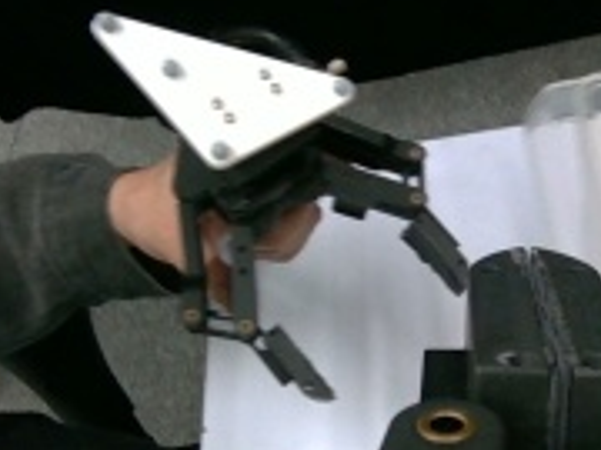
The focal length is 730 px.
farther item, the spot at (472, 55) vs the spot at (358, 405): spot at (472, 55)
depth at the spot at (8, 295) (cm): 44.1
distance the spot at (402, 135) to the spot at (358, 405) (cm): 88.3
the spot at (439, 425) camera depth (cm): 7.2
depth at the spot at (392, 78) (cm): 128.4
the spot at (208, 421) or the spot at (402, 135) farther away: spot at (402, 135)
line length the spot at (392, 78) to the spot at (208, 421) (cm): 93.6
